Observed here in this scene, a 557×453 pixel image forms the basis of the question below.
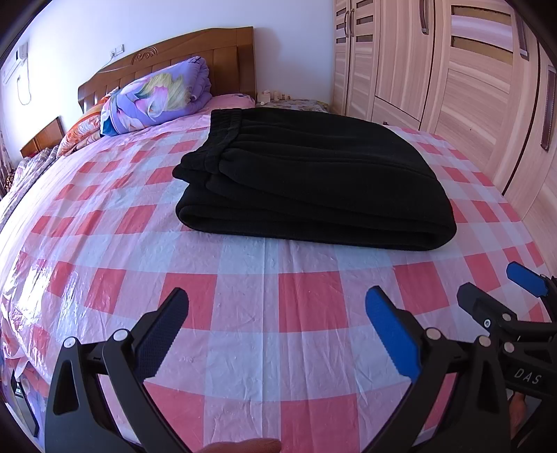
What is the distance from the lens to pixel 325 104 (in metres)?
1.490

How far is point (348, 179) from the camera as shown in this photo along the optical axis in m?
0.186

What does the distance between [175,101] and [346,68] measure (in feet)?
3.467

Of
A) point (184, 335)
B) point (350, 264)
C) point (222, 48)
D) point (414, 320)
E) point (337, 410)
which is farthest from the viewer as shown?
point (222, 48)

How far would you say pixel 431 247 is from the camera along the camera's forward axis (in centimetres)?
18.9

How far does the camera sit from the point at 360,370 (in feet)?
0.432

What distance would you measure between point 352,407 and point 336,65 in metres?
1.775

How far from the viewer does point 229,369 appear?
13.8cm

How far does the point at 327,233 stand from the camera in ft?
0.680

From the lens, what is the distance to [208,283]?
0.192 metres

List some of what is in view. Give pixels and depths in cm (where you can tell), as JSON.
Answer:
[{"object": "purple floral quilt", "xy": [159, 94], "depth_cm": 83.9}, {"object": "wooden headboard", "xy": [209, 48]}, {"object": "wardrobe", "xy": [453, 70]}]

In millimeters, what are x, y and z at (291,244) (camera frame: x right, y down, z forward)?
(14, 15, 221)

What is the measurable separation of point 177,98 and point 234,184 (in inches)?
40.39

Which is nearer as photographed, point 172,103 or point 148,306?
point 148,306

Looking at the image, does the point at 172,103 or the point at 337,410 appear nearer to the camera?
the point at 337,410

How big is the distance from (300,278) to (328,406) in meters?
0.116

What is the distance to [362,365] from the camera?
0.134 m

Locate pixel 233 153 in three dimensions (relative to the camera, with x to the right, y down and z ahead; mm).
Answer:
(-44, -77, 204)
